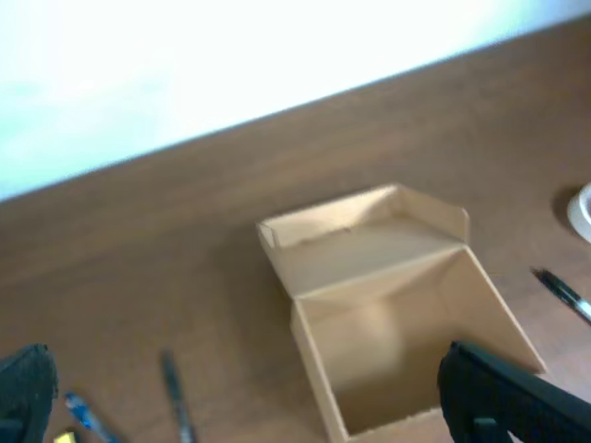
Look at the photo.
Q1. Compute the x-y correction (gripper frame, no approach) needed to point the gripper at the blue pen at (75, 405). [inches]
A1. left: 8.0; down: 12.4

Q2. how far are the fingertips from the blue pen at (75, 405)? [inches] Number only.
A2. 17.5

